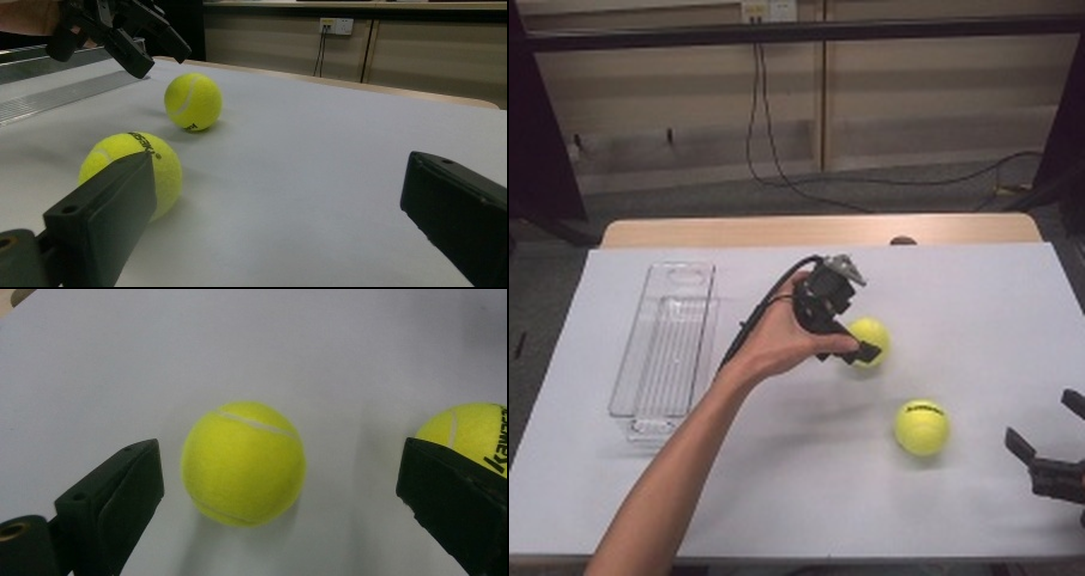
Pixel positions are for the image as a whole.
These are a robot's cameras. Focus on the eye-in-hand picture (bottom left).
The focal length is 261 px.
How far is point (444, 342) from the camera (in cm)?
24.3
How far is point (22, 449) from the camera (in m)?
0.165
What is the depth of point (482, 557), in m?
0.065
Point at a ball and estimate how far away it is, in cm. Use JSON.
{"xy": [244, 463], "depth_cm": 11.3}
